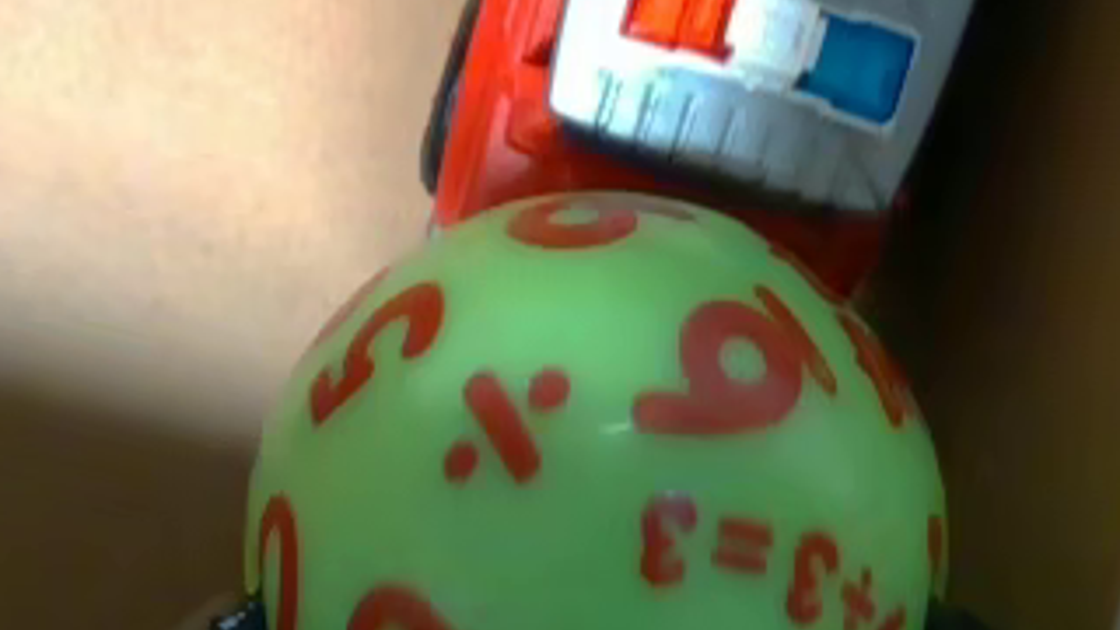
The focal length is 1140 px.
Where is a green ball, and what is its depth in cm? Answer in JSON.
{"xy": [593, 502], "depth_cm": 8.0}
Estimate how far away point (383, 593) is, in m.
0.082
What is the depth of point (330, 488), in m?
0.087
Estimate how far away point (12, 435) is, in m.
0.172
